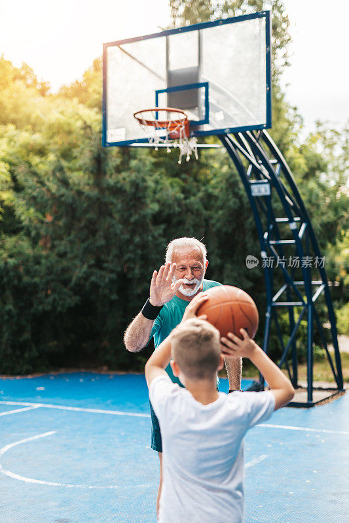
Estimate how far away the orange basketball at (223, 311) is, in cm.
239.5
